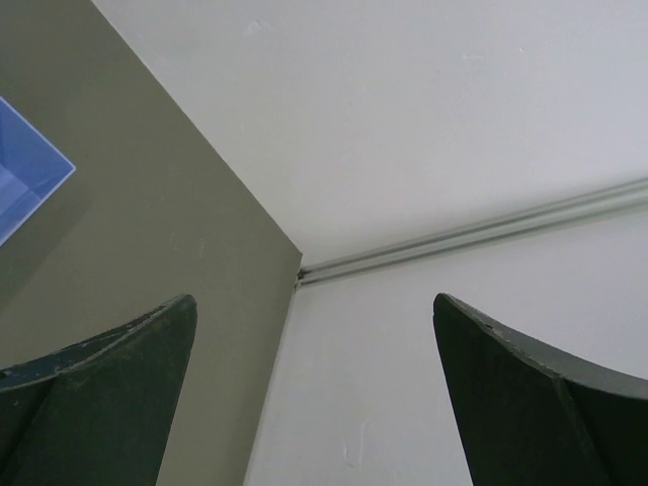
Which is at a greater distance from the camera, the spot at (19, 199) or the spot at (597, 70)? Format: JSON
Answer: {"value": "spot at (597, 70)"}
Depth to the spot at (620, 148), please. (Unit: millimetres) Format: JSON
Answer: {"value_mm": 532}
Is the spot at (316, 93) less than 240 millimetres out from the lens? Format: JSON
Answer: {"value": false}
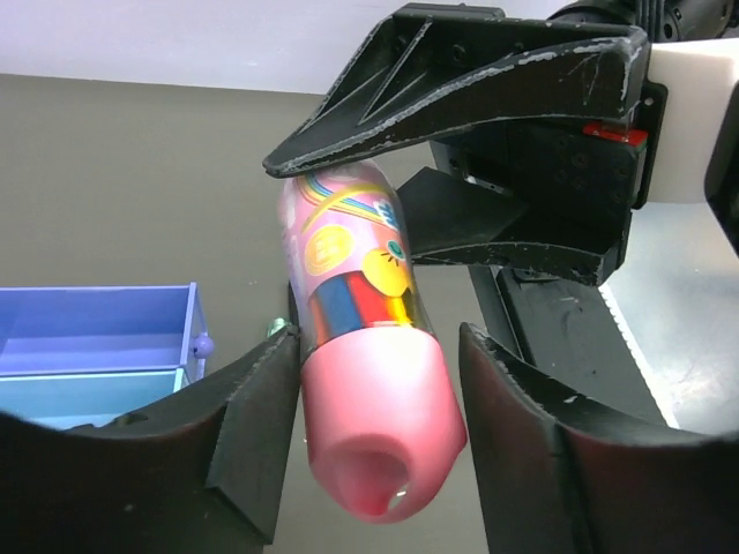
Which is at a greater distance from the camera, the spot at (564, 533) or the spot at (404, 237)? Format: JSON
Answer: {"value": "spot at (404, 237)"}
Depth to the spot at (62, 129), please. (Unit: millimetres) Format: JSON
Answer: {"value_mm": 548}
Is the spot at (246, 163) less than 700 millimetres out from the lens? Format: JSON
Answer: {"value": true}
